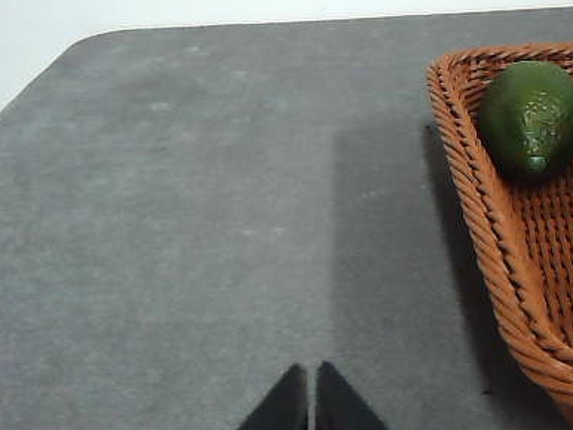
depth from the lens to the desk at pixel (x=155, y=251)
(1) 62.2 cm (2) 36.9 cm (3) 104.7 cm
(2) 36.9 cm
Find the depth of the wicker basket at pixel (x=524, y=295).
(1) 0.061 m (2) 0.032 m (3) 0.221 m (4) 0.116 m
(3) 0.221 m
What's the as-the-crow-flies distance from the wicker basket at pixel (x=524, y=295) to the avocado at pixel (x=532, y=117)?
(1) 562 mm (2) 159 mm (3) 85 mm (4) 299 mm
(2) 159 mm
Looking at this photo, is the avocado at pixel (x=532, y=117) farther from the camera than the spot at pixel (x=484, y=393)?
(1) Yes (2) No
(1) Yes
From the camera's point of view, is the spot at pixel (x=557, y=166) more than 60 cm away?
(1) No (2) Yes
(1) No
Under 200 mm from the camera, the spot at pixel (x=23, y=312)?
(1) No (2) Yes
(1) No
